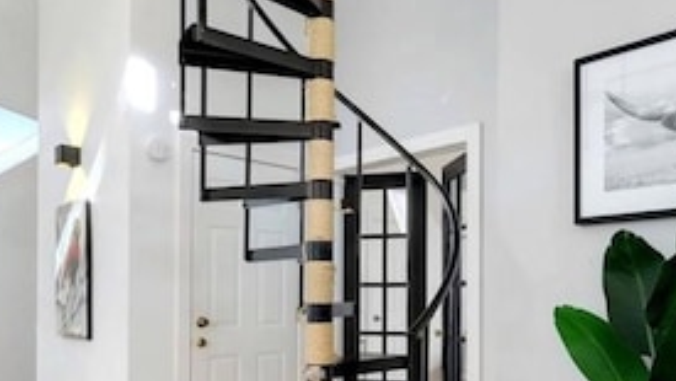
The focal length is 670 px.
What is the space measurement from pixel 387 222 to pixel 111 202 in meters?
1.76

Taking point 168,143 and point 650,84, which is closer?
point 650,84

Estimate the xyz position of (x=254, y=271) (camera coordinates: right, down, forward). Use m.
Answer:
(-0.54, 0.54, 4.34)

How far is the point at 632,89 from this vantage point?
7.96ft

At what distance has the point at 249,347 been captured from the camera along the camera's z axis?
4.27 metres

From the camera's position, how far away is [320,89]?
2543 mm

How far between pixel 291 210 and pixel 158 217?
0.88 m

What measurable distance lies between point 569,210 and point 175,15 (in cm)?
266

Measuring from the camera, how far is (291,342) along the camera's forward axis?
14.7 feet

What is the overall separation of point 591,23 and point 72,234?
3.39m

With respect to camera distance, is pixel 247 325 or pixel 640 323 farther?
pixel 247 325

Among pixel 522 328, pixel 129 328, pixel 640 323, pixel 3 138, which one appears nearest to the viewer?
pixel 640 323

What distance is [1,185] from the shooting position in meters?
6.26

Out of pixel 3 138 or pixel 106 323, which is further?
pixel 3 138

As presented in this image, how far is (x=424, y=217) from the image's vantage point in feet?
13.0

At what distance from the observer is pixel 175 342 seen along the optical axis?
12.8 feet

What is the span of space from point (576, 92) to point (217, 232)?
2.40 meters

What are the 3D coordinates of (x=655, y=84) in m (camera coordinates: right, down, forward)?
(1.12, -0.37, 2.37)

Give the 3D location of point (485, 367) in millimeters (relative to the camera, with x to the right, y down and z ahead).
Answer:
(774, 932, 3442)

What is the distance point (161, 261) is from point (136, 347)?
51cm

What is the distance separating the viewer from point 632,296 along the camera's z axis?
209 centimetres

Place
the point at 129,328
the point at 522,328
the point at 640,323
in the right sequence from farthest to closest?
the point at 129,328 → the point at 522,328 → the point at 640,323

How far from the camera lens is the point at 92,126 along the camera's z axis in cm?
436
